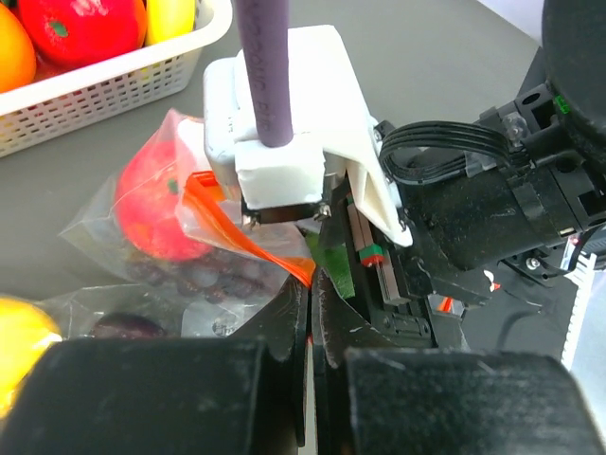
I'm wondering how far point (250, 207) is from point (483, 237). (in m) Format: JSON
=> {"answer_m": 0.090}
Camera distance of point (483, 237)? (in m) Format: JSON
=> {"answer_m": 0.137}
Depth to point (234, 161), please. (in m) Format: JSON
=> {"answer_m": 0.092}
Find the depth of point (525, 109). (in m) Format: JSON
=> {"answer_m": 0.130}
What distance separates point (234, 106) from the camera? (in m) Format: JSON
=> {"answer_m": 0.097}
Distance of point (400, 233) from camera < 0.09 m? Format: JSON
=> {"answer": false}
